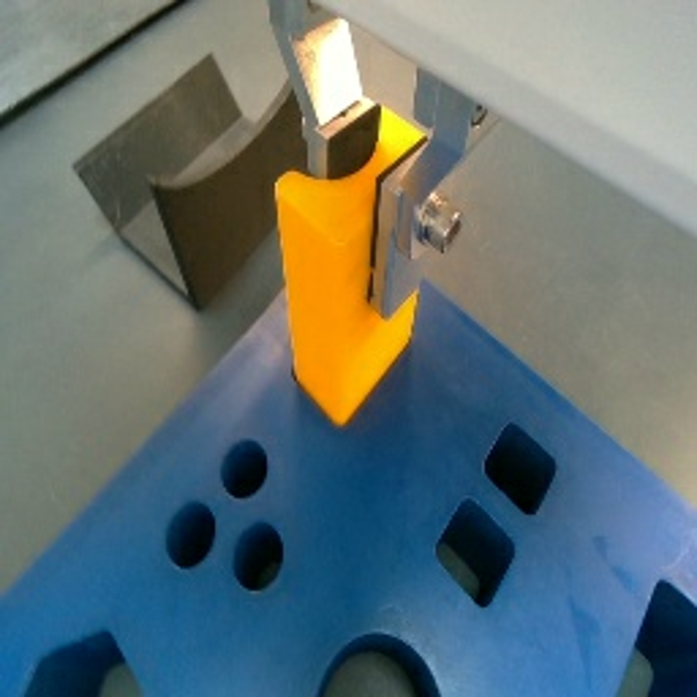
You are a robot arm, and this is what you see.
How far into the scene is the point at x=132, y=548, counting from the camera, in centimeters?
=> approximately 15.8 cm
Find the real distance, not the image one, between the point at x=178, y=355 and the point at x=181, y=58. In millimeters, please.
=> approximately 243 mm
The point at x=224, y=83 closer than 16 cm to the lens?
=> no
